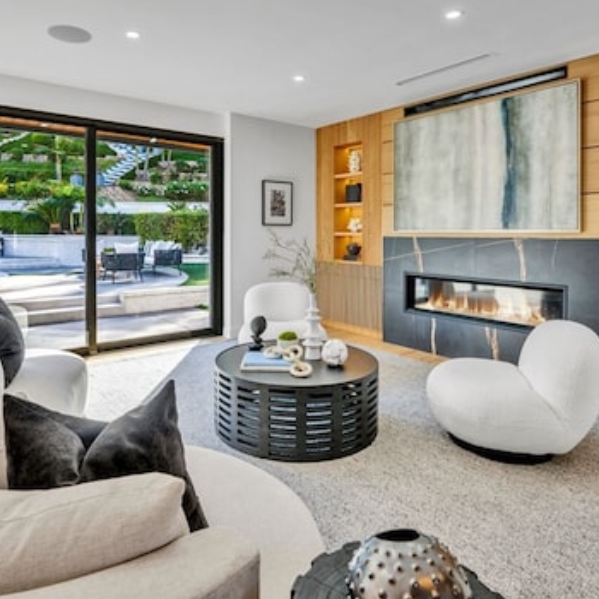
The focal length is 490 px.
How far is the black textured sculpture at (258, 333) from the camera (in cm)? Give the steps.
Opposite edges: (260, 315), (253, 351)
True size ~ 24.8 cm
Size in pixels = sqrt((260 - 253)**2 + (351 - 315)**2) = 37 px
Distance from the camera = focal length * true size / size in pixels = 490 * 24.8 / 37 = 328.4 cm
